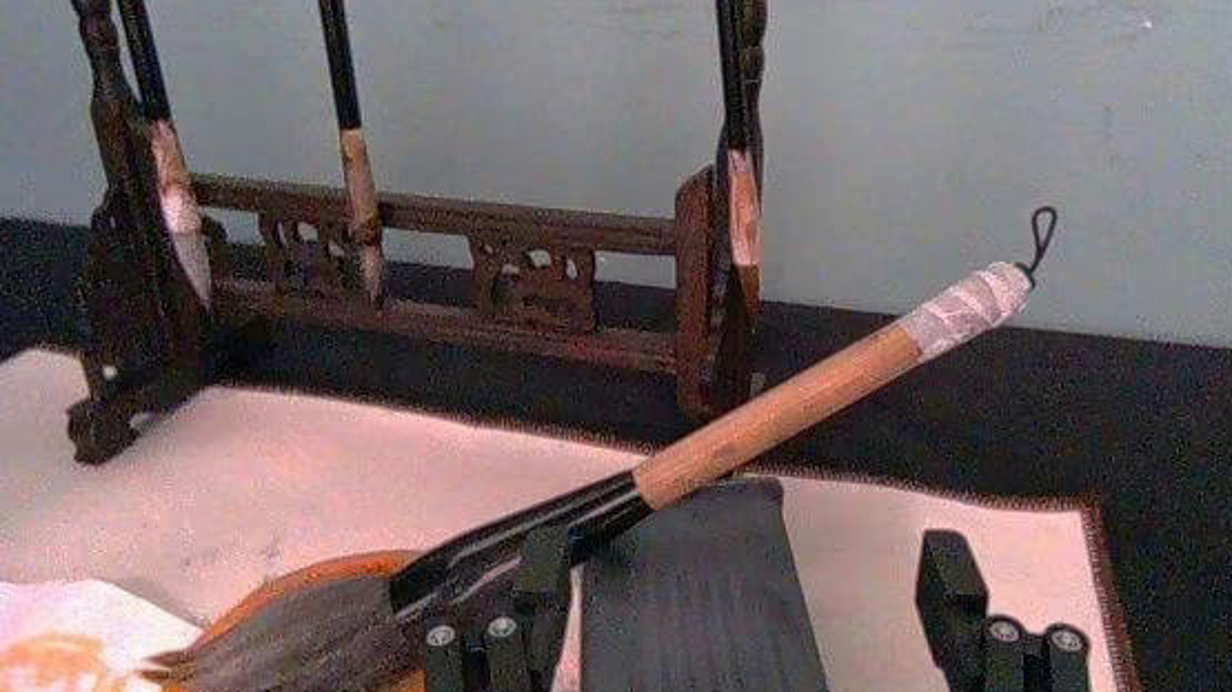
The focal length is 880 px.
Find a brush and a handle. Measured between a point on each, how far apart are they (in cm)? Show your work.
Brush: pixel (327, 644), depth ~ 22.4 cm
Handle: pixel (993, 291), depth ~ 22.5 cm
Difference across the image ~ 19.5 cm
Depth difference = 22.5 - 22.4 = 0.1 cm
Straight-line distance = sqrt(difference across the image**2 + depth difference**2) = sqrt(19.5**2 + 0.1**2) = 19.5 cm
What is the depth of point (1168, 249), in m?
0.422
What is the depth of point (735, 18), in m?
0.256
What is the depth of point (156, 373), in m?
0.371
